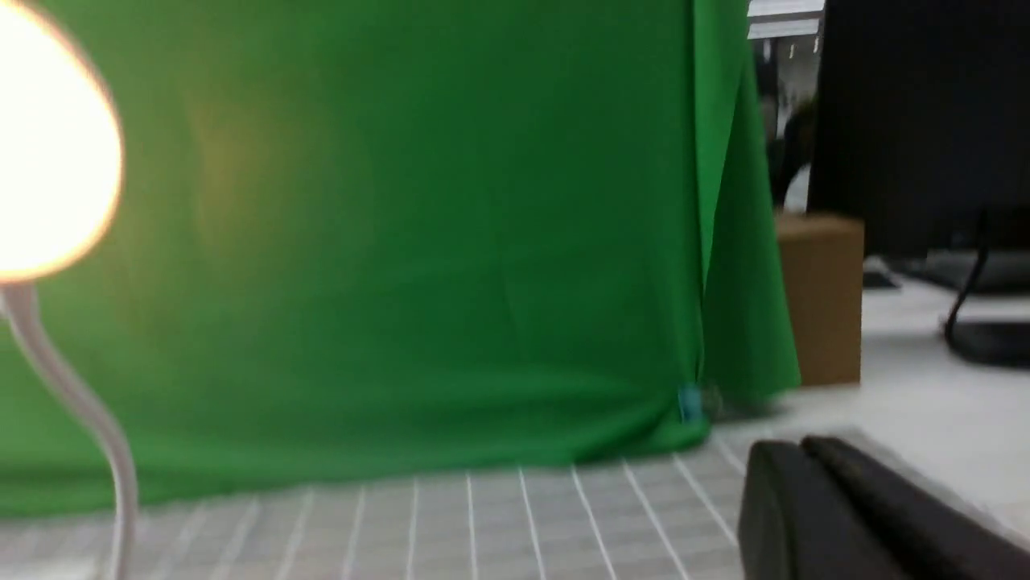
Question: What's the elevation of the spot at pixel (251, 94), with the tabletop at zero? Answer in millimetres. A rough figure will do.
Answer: 350 mm

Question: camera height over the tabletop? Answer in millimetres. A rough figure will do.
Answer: 307 mm

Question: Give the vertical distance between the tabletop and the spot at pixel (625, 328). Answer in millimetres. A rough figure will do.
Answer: 119 mm

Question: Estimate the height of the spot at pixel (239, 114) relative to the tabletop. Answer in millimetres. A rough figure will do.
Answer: 335 mm

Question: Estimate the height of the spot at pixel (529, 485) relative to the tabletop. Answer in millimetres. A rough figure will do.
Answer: 0 mm

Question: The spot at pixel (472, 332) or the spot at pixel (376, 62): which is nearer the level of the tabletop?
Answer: The spot at pixel (472, 332)

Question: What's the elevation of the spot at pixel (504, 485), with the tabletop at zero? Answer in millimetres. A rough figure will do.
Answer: 0 mm

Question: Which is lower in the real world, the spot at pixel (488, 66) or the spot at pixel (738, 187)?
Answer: The spot at pixel (738, 187)

